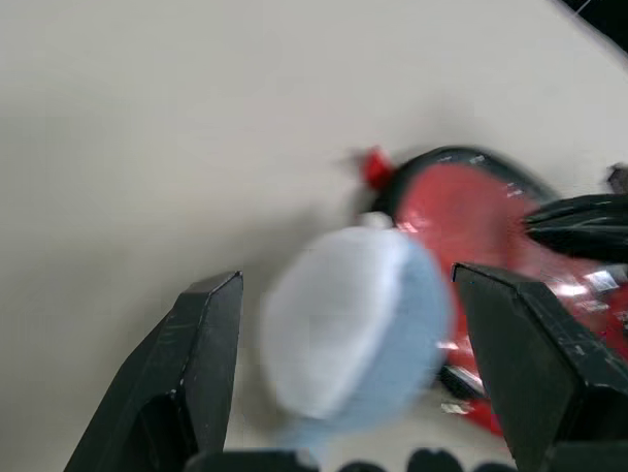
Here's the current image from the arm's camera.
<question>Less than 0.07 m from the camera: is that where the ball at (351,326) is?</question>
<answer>no</answer>
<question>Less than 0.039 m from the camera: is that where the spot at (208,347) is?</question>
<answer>no</answer>
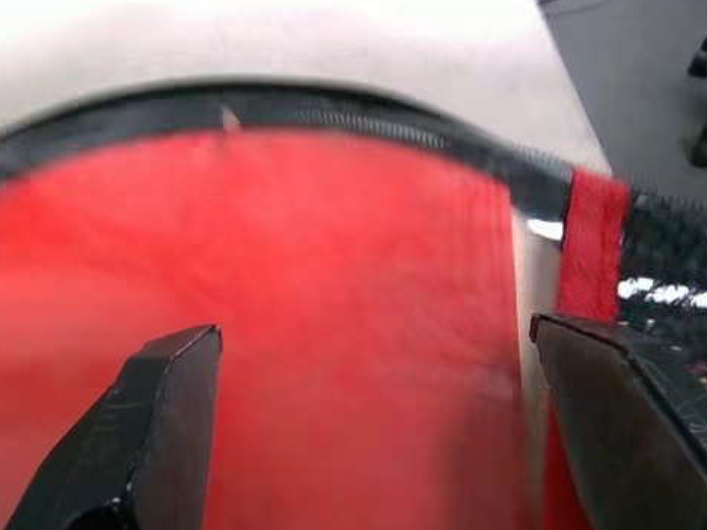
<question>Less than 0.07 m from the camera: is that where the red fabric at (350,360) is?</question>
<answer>no</answer>
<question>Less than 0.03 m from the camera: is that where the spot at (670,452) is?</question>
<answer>no</answer>
